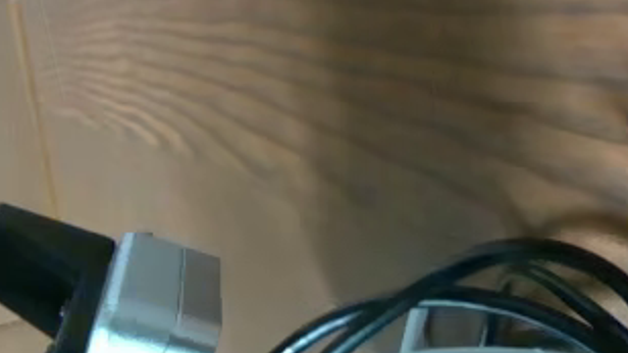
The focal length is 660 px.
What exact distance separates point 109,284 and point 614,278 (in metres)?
0.110

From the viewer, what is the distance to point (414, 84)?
20.0 centimetres

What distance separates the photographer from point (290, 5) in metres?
0.260

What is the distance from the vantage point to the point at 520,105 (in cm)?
16.3

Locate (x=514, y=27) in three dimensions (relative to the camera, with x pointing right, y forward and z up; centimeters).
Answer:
(5.0, 16.1, 3.7)

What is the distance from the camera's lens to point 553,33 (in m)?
0.150

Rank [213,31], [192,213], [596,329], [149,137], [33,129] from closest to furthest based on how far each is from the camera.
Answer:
1. [596,329]
2. [213,31]
3. [192,213]
4. [149,137]
5. [33,129]

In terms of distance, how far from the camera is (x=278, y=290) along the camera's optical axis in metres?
0.319

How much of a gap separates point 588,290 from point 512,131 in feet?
0.147

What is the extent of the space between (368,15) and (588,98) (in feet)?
0.298

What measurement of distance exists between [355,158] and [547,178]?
0.292ft

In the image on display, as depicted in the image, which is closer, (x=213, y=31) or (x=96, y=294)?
(x=96, y=294)

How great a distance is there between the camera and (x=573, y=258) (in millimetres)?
150

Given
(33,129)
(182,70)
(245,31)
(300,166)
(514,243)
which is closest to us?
(514,243)

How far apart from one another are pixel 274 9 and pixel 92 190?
1.393 feet

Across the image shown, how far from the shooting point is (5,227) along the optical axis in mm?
164

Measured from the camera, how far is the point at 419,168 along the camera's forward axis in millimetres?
206

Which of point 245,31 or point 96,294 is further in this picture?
point 245,31

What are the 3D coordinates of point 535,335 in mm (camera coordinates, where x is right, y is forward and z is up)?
(60, 170, -43)

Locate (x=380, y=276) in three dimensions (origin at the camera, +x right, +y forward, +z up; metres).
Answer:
(0.025, 0.237, -0.036)

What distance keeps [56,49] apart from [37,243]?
1.829 ft

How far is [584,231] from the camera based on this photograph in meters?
0.151

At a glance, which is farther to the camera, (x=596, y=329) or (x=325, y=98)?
(x=325, y=98)
